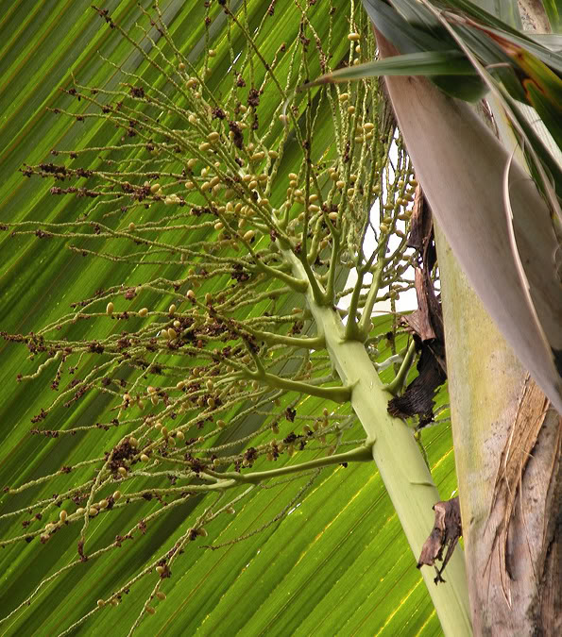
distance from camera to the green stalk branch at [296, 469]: 161.8 cm
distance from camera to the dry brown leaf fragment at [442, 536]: 131.2 cm
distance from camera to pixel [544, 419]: 115.5 cm
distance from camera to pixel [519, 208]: 106.2 cm
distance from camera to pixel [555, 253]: 105.2 cm
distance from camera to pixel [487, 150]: 108.9 cm
